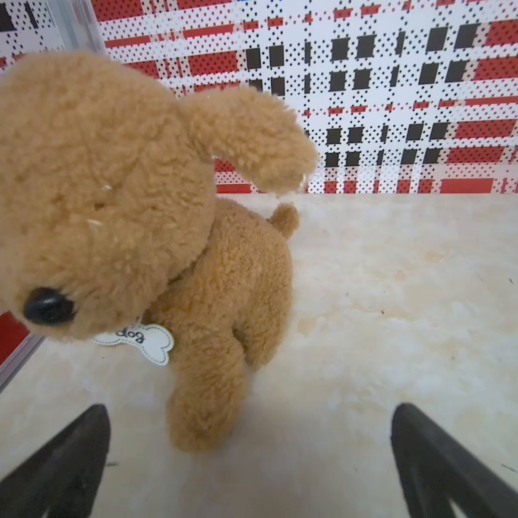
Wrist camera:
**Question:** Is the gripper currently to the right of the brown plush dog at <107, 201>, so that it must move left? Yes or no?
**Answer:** Yes

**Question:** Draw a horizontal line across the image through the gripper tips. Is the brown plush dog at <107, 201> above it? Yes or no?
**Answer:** Yes

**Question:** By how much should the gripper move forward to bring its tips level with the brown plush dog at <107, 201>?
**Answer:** 5 centimeters

